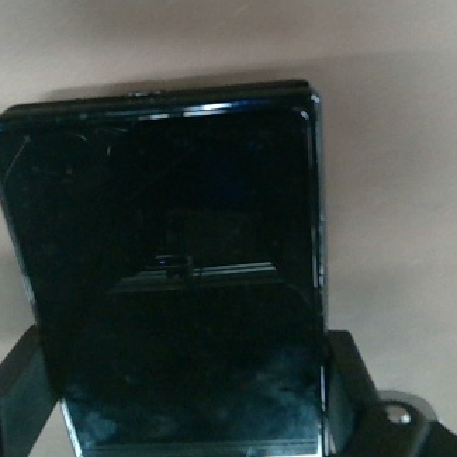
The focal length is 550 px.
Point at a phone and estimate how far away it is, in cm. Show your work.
Position in the image: (163, 211)
Opposite edges: (28, 292), (323, 282)
Apparent span = √((323 - 28)² + (292 - 282)²) = 295 px
True span ≈ 6.8 cm
Distance from the camera = focal length × true span / apparent span = 550 × 6.8 / 295 = 12.7 cm
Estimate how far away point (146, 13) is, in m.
0.128
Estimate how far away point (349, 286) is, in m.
0.157
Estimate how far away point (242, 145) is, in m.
0.112
